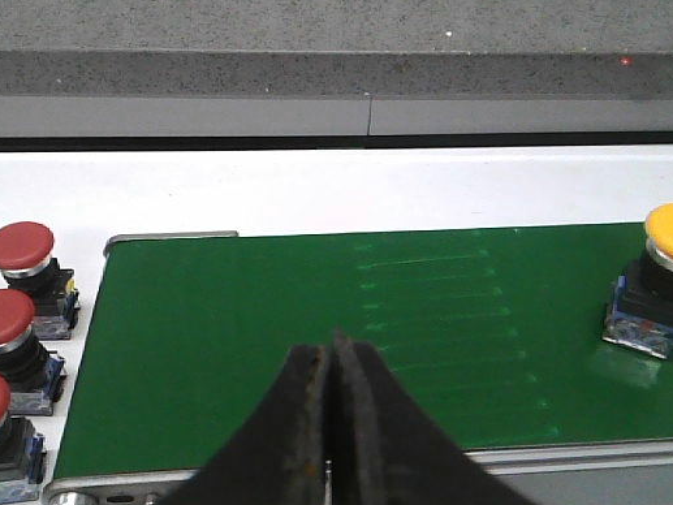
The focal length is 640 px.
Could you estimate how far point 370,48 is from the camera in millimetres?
509

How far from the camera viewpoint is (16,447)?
322 mm

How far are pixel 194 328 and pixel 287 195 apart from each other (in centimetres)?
20.8

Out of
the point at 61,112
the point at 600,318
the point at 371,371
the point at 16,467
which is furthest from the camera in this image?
the point at 61,112

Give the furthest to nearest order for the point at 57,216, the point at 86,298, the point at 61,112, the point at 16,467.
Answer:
the point at 61,112 → the point at 57,216 → the point at 86,298 → the point at 16,467

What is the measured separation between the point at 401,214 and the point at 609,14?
0.265 meters

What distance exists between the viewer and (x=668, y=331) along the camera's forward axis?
12.75 inches

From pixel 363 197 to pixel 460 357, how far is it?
0.224 meters

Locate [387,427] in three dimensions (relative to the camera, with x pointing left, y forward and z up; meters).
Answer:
(-0.007, 0.085, -0.023)

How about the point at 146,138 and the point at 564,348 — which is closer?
the point at 564,348

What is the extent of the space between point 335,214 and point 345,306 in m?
0.170

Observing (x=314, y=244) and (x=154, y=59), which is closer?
(x=314, y=244)

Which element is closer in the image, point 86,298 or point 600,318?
point 600,318

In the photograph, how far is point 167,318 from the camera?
344mm

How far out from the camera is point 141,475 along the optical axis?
0.280 meters

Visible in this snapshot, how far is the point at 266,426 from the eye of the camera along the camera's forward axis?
0.083 meters

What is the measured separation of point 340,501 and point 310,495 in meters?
0.042

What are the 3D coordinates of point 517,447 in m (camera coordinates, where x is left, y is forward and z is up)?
(-0.083, 0.297, -0.089)

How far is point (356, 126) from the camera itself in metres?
0.569

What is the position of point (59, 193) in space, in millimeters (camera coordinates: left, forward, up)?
(224, 515, 48)

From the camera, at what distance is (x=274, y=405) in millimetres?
90

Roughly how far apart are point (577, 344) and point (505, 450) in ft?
0.256

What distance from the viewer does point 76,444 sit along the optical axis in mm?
291
